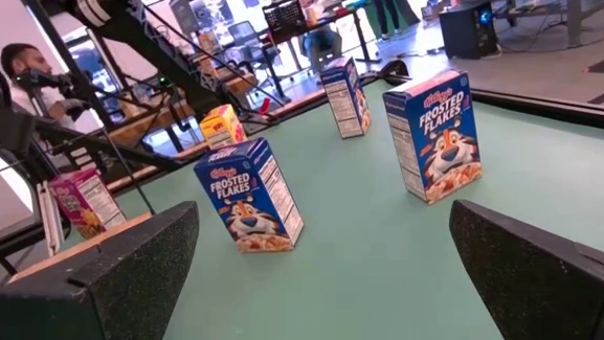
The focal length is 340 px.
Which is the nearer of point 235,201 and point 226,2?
point 235,201

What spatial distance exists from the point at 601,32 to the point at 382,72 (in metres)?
2.987

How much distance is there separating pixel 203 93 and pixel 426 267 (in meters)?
0.524

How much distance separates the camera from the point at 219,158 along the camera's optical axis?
35.0cm

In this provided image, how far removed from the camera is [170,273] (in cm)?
8.4

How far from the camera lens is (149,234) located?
0.079 metres

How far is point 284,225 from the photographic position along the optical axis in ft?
1.212

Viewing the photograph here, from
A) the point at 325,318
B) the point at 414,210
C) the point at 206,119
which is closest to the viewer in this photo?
the point at 325,318

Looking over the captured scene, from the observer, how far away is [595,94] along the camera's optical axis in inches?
76.66

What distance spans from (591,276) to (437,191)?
0.311m

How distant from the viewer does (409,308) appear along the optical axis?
0.273 m

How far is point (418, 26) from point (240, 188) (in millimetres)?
4001

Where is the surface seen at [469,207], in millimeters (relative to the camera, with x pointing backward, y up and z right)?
(-106, -12, 52)

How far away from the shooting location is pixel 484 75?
2.710m

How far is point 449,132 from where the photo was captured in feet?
1.133

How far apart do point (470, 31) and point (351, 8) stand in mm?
1121

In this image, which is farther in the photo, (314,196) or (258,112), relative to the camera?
(258,112)

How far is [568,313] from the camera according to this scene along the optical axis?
0.235 ft

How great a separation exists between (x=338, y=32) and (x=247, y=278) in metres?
3.378

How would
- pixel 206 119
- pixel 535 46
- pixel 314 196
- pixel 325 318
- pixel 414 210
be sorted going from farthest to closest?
1. pixel 535 46
2. pixel 206 119
3. pixel 314 196
4. pixel 414 210
5. pixel 325 318

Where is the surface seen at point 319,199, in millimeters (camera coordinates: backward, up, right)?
(-452, -38, 23)

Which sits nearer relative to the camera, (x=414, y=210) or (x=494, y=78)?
(x=414, y=210)

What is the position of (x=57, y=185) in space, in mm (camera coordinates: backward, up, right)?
(-575, -26, -414)
